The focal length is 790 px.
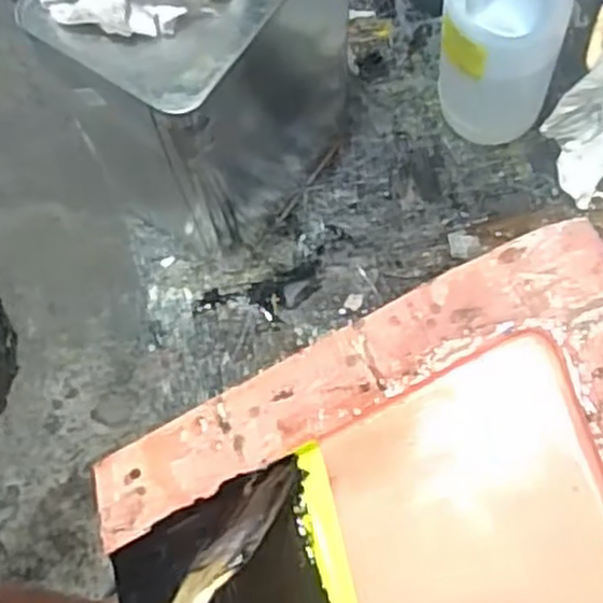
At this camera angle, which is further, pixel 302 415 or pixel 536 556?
pixel 302 415

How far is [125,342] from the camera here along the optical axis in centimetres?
134.5

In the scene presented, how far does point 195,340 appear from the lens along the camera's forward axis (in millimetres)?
569

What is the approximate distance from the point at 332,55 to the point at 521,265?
29.2 centimetres

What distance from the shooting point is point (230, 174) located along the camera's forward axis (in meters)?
0.605

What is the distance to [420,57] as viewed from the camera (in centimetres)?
63.2

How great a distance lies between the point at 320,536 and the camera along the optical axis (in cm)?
39.5

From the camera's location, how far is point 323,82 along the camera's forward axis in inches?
24.08

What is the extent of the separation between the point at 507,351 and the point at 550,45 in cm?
21.4

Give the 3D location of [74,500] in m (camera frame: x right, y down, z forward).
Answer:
(-0.336, 0.295, 1.289)

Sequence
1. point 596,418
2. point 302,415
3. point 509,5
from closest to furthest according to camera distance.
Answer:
point 596,418 < point 302,415 < point 509,5

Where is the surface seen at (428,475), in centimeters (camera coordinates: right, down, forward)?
(6.1, 8.2, 38.5)

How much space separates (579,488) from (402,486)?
8.3cm

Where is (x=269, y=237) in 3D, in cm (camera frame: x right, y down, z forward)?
(-2.3, -4.9, 60.3)

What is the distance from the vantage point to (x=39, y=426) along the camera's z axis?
52.02 inches

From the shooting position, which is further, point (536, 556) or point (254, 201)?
point (254, 201)

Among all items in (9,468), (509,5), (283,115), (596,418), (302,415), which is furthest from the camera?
(9,468)

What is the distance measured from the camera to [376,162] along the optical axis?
61.5 cm

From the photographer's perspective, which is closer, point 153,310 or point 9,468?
point 153,310

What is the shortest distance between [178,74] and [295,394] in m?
0.165

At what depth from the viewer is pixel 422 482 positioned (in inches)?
15.15

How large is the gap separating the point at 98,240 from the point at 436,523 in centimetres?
112.2

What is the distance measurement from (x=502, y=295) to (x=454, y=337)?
3.1cm
